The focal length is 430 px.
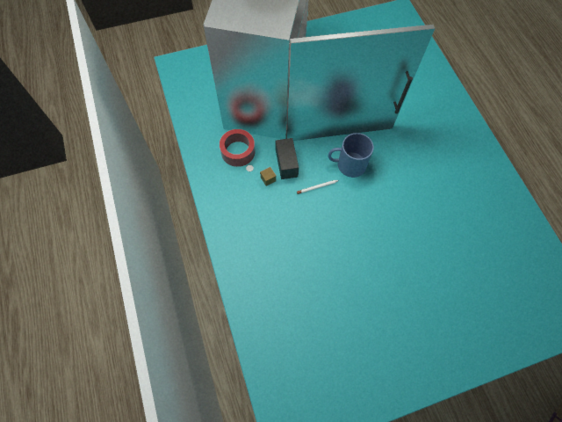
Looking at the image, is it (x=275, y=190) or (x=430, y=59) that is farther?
(x=430, y=59)

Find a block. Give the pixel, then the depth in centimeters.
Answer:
(268, 176), 129.4 centimeters

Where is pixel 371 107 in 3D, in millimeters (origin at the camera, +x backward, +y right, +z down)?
(-1283, 272, -309)

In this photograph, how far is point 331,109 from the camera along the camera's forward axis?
1261 mm

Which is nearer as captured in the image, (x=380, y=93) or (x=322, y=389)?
(x=322, y=389)

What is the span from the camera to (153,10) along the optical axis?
2521 mm

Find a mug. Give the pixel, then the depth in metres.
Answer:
[356, 149], 1.351 metres

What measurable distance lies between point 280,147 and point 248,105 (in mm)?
153

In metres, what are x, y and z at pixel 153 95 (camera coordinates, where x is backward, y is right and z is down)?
(-2.340, -0.690, -0.625)

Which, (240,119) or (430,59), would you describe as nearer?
(240,119)

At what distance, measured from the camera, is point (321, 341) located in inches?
44.76

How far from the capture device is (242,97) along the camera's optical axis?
4.041 ft

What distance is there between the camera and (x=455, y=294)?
1190 millimetres

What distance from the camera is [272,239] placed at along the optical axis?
1.251m

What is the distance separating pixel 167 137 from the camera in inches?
87.91

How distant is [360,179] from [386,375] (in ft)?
1.868

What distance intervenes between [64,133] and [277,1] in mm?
1622

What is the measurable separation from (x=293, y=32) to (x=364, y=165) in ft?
1.405

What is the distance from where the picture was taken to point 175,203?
208.3cm

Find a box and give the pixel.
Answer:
(286, 158)
